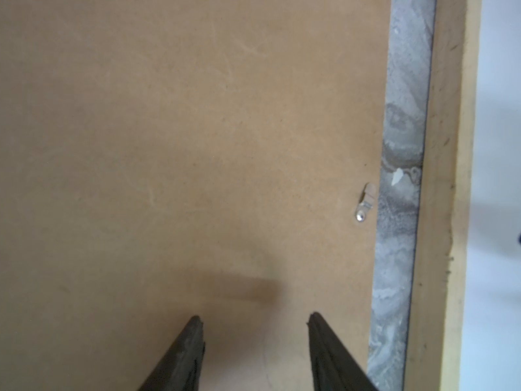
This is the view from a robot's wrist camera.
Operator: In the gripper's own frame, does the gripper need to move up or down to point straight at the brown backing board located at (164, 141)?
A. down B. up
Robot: B
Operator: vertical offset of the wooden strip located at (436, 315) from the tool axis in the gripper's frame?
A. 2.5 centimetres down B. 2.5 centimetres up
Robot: A
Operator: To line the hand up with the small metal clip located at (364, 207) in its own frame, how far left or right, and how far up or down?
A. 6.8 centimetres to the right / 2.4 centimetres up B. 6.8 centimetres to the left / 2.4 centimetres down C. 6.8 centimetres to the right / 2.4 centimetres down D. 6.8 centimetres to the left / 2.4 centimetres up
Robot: A
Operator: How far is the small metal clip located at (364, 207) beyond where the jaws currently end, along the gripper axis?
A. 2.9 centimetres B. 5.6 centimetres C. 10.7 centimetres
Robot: B
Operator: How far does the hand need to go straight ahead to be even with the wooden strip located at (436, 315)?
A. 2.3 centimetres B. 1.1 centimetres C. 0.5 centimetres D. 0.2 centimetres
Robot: A
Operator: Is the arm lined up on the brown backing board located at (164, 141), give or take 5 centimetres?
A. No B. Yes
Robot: A
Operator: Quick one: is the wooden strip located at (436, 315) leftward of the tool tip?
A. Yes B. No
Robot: B
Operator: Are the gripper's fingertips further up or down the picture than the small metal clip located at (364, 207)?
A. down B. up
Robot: A
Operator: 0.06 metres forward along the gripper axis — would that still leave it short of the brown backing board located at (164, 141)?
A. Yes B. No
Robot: B
